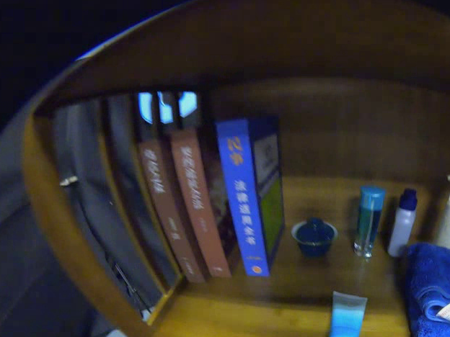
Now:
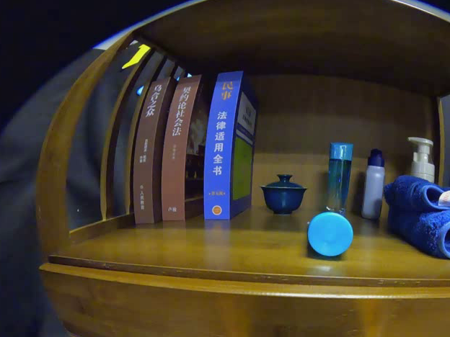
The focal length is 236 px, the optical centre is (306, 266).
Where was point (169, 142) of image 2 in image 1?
[195, 215]
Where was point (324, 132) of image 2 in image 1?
[356, 153]
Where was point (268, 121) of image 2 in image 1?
[291, 142]
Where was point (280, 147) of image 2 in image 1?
[309, 172]
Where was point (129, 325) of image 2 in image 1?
out of view
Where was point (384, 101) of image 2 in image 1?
[424, 110]
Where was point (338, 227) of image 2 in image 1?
out of view
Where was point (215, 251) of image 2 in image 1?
out of view
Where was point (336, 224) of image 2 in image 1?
out of view
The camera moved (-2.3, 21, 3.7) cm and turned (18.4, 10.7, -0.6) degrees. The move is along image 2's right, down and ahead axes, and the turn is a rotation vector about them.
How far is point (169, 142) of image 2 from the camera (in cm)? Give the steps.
Same point in image 1: (195, 215)
Lens distortion: too large to triangulate
Estimated depth ≈ 24.2 cm
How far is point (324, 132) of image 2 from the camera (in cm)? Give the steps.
Same point in image 1: (356, 153)
Lens distortion: too large to triangulate
Estimated depth ≈ 40.3 cm
